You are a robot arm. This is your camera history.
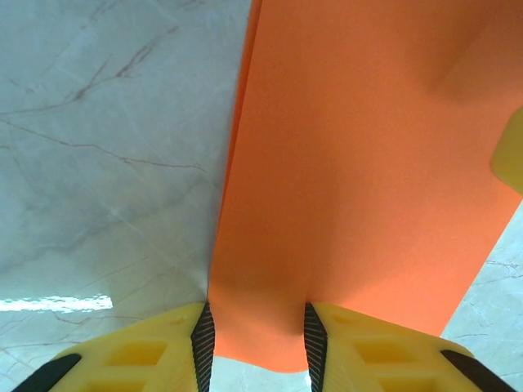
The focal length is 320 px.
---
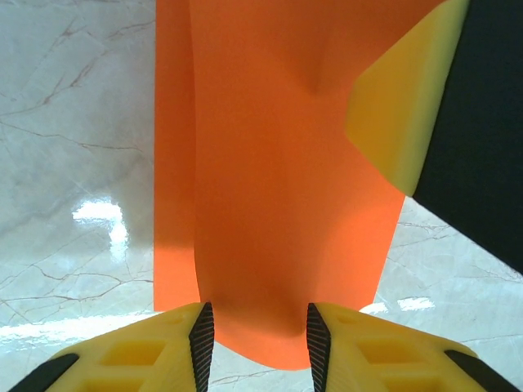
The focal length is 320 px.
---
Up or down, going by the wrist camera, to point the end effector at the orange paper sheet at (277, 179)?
Up.
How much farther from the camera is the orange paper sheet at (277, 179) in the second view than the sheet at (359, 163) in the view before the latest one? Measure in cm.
3.0 centimeters.
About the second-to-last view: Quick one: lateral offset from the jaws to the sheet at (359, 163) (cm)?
Right by 2.4 centimeters.
